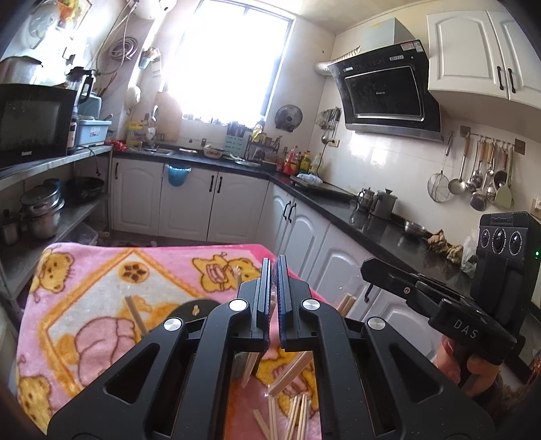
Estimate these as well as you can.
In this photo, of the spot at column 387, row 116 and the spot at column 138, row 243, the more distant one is the spot at column 138, row 243.
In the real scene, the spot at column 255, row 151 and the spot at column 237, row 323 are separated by two hundred one centimetres, point to point.
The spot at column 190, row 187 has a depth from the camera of one hundred forty-five centimetres.
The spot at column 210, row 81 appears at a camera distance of one hundred seventy-four centimetres.
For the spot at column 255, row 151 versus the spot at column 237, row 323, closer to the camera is the spot at column 237, row 323.
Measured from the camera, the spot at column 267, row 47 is one hundred seventy-eight centimetres away.
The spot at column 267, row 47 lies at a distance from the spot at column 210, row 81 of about seventy-nine centimetres.
